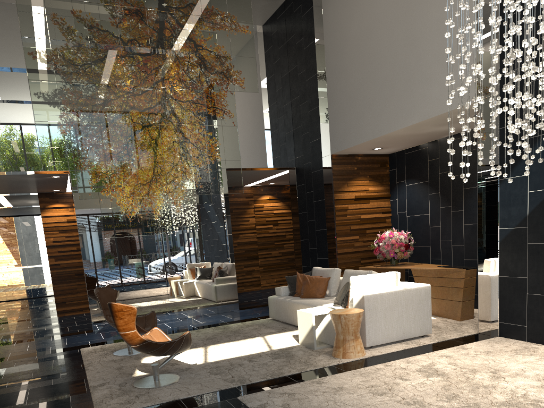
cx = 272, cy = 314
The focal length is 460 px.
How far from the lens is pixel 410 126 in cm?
645

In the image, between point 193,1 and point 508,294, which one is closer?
point 508,294

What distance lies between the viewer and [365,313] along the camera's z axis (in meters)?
5.38

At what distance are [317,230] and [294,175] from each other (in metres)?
1.43

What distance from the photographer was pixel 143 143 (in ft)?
24.0

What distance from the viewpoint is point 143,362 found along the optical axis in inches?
226

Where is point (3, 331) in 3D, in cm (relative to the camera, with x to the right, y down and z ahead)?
(-538, 34, 918)

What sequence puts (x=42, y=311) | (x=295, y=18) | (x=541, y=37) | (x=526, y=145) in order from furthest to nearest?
1. (x=42, y=311)
2. (x=295, y=18)
3. (x=541, y=37)
4. (x=526, y=145)

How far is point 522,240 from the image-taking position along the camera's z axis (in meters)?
5.12

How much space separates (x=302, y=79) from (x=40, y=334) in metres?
6.87

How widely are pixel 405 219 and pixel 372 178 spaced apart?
0.99 meters

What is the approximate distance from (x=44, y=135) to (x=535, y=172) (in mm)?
6514

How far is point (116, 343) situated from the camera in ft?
23.1

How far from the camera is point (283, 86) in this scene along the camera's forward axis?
362 inches

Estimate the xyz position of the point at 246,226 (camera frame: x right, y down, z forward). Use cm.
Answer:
(-68, -236, 1230)

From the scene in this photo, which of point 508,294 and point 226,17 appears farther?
point 226,17

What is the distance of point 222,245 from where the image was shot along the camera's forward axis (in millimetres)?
9035

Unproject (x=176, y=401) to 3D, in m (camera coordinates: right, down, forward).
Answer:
(-0.89, 0.81, 4.24)

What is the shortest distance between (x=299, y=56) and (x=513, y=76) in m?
6.23

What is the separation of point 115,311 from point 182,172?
13.0 ft

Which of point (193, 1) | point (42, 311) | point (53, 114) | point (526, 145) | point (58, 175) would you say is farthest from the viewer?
point (42, 311)

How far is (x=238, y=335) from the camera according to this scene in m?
6.88

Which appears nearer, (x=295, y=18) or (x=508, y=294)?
(x=508, y=294)
